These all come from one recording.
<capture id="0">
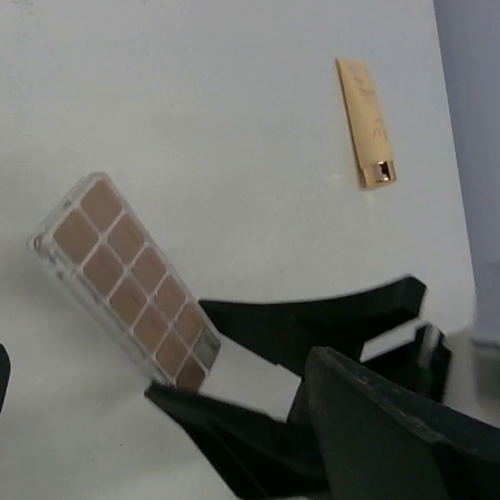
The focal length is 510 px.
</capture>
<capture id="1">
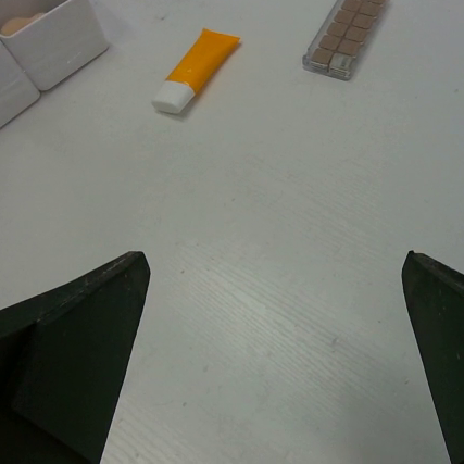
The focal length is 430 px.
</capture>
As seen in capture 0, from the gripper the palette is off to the left.
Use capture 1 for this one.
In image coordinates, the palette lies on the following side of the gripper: right.
